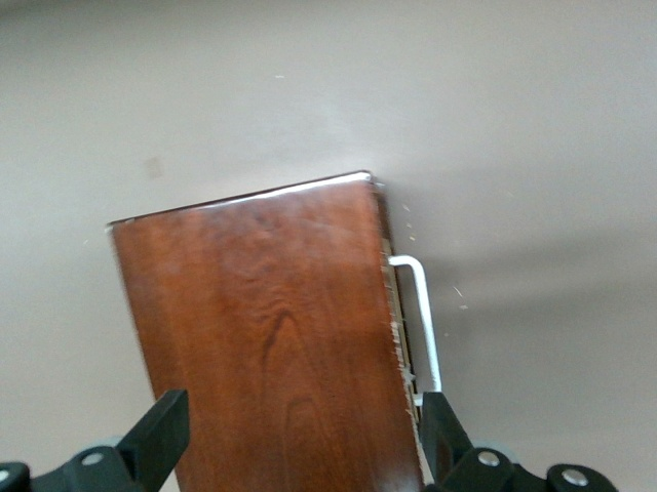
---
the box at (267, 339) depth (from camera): 0.382 meters.
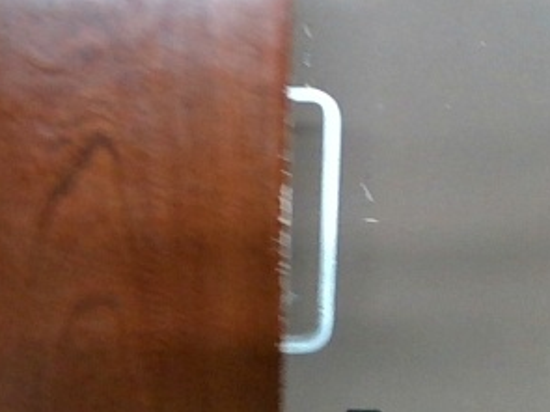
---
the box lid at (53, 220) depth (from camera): 0.380 meters.
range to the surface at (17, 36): 0.358 meters.
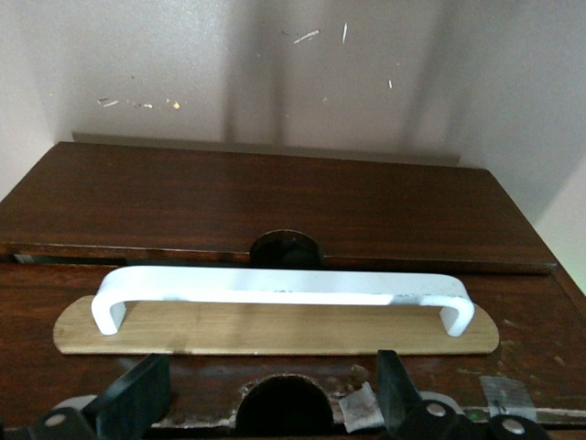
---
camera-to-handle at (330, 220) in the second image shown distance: 0.610 meters.
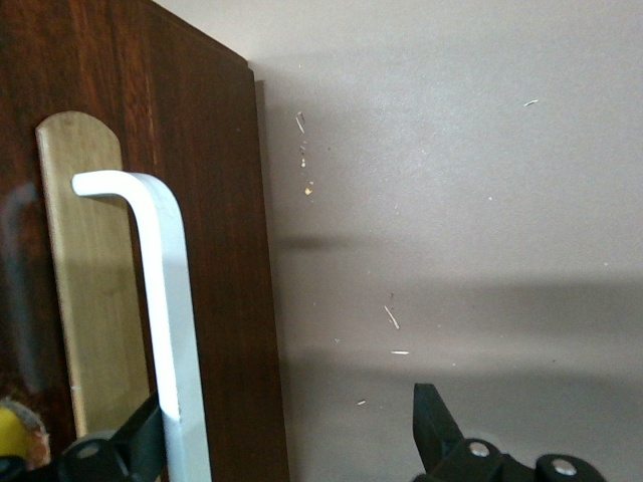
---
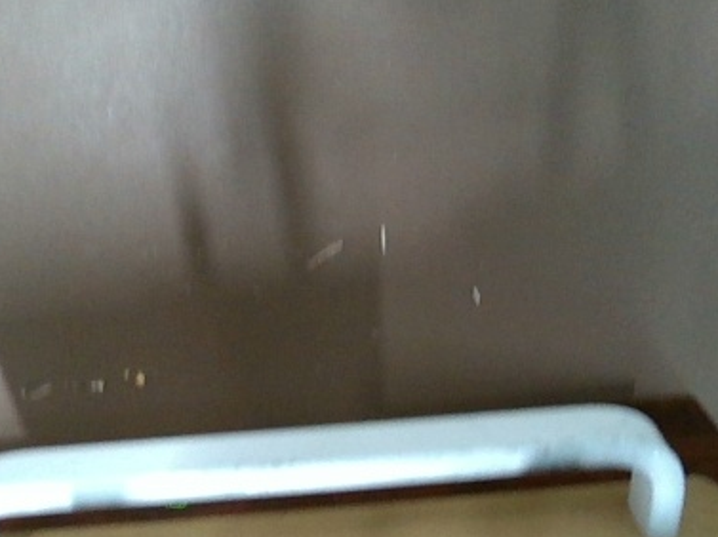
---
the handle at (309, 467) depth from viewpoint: 0.189 meters.
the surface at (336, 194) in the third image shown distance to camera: 0.235 meters.
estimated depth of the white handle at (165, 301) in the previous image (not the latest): 0.122 meters.
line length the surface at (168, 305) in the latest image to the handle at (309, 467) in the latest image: 0.135 meters.
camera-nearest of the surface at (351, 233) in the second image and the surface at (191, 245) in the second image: The surface at (191, 245) in the second image.
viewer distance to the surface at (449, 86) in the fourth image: 0.223 meters.
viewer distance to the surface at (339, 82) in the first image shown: 0.535 meters.
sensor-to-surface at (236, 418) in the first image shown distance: 0.399 meters.
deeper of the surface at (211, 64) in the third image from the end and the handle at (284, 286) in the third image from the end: The surface at (211, 64) in the third image from the end.
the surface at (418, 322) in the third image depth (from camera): 0.171 meters.
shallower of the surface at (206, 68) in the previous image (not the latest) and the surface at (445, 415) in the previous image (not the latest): The surface at (445, 415) in the previous image (not the latest).
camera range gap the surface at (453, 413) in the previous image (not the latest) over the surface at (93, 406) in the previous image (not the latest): 0.112 meters.
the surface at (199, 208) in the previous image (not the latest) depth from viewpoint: 0.199 meters.
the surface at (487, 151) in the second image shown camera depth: 0.613 meters.
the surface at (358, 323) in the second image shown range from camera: 0.634 meters.
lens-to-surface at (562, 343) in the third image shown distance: 0.173 meters.
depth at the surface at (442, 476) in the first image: 0.120 meters.
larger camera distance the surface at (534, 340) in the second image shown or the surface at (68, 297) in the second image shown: The surface at (534, 340) in the second image shown.
